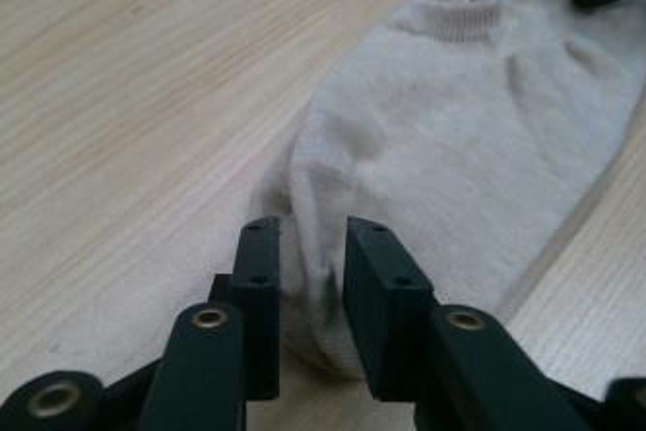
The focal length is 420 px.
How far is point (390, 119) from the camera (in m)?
0.139
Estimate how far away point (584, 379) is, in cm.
11.1
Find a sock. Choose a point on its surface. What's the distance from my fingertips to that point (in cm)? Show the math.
Where the fingertips would meet: pixel (307, 257), depth ≈ 11.4 cm
Sock: pixel (454, 146), depth ≈ 13.1 cm
Forward = object depth - fingertip depth = 13.1 - 11.4 = 1.7 cm
Right of the fingertips ≈ 4.8 cm
Down from the fingertips ≈ -3.3 cm
Total distance = √(forward² + right² + down²) = √(1.7² + 4.8² + (-3.3)²) = 6.1 cm
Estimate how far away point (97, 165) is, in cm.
14.8
